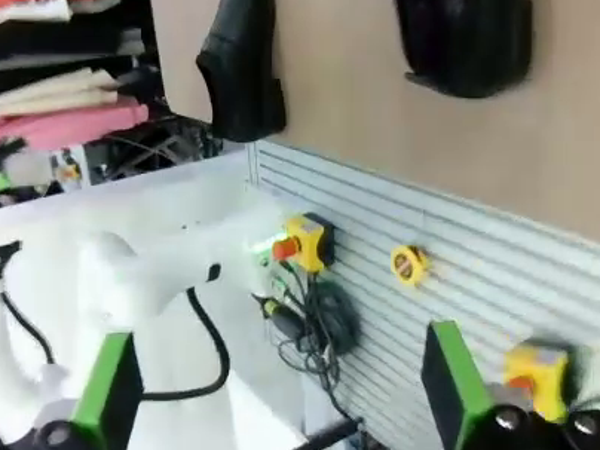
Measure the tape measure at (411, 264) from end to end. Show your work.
Actual size ≈ 5.9 cm
Endpoints: (411, 245), (411, 285)
Size in the image = 285 − 245 = 40 px
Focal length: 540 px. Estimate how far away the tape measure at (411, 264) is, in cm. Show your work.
Distance = focal length × actual size / size in the image = 540 × 5.9 / 40 = 79.7 cm
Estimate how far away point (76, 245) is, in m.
1.965
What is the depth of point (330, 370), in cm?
101.2
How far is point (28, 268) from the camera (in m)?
1.866
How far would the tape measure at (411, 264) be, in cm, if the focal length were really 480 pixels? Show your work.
Distance = focal length × actual size / size in the image = 480 × 5.9 / 40 = 70.8 cm
